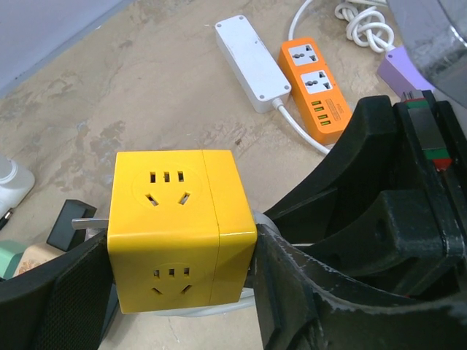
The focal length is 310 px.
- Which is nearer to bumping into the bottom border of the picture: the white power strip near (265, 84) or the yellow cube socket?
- the yellow cube socket
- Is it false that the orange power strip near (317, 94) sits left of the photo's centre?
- yes
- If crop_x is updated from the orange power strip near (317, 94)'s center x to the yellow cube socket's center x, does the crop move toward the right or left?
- left
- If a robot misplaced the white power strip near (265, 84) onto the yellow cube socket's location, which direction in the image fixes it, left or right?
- right
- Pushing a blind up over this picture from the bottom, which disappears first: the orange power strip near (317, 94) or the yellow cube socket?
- the yellow cube socket
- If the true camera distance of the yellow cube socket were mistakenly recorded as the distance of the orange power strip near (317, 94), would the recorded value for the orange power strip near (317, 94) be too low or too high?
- too low
